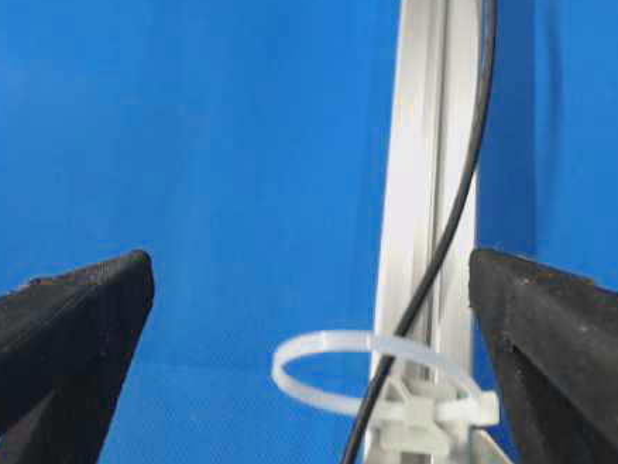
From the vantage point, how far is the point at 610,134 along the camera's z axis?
0.33m

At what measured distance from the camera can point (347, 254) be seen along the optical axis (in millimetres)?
317

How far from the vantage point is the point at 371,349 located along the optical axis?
214 mm

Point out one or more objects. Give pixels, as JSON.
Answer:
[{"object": "wire", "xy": [436, 261]}]

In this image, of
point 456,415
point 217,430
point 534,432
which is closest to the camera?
point 534,432

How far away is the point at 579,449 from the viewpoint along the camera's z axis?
12.4cm

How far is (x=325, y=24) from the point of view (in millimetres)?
369

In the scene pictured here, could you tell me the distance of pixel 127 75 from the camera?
0.36 metres

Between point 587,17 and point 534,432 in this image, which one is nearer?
point 534,432

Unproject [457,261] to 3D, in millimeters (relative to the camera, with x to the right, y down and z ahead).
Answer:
(46, 9, 282)

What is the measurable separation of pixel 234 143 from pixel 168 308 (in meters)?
0.07

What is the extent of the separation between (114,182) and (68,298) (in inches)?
8.82

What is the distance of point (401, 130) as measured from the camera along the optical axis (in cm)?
31.0

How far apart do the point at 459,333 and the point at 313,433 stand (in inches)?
2.20

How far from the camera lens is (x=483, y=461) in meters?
0.25

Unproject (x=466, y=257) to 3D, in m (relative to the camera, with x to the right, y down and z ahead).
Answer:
(0.048, 0.008, 0.281)

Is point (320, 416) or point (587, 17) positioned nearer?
point (320, 416)

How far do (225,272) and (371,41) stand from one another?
0.12 metres
